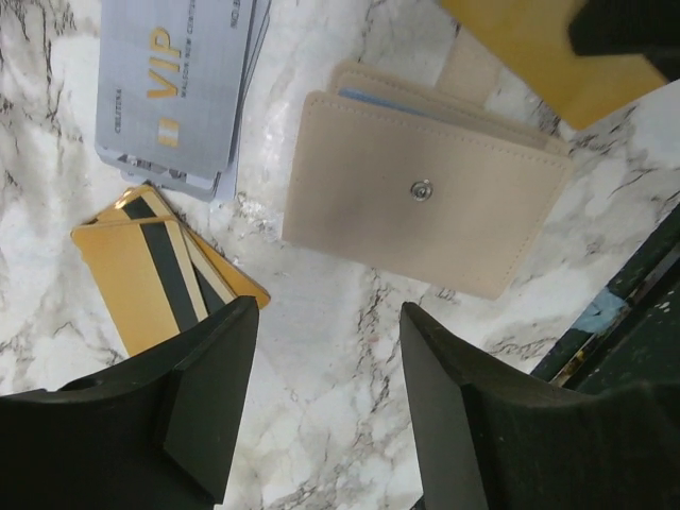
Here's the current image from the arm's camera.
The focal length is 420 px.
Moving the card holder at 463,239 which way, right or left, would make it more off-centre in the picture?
right
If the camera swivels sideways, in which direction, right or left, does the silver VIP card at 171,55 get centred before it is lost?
left
